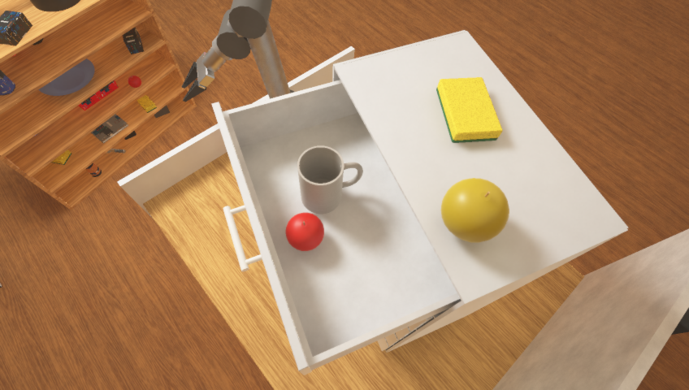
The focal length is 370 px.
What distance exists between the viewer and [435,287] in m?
0.600

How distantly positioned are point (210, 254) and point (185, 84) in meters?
0.548

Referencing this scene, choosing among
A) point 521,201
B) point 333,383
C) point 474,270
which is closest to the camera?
point 474,270

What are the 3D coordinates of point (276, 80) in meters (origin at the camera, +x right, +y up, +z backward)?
(-0.196, 0.333, -1.070)

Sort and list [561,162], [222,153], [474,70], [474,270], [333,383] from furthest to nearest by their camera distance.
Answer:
1. [222,153]
2. [333,383]
3. [474,70]
4. [561,162]
5. [474,270]

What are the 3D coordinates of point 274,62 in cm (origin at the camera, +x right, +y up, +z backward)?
(-19.4, 36.4, -102.0)

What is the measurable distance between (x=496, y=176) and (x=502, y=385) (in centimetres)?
71.0

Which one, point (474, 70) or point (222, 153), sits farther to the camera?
point (222, 153)

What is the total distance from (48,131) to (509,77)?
2.754 m

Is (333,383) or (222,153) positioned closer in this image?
(333,383)

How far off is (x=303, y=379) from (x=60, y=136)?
1.669 m

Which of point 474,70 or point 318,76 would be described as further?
point 318,76

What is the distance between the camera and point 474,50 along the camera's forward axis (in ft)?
2.230

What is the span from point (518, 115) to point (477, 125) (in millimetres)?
99

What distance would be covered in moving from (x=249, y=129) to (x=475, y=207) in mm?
427

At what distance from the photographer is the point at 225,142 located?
1.859ft

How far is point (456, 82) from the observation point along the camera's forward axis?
0.606 metres

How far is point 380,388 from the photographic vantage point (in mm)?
1002

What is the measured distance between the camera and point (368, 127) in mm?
585

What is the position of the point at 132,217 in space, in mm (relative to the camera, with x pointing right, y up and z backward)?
(-1124, -119, -1961)

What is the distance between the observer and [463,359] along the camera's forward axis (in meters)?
1.047

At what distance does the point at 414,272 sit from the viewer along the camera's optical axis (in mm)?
609

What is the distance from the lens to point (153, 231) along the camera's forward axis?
1.929 meters
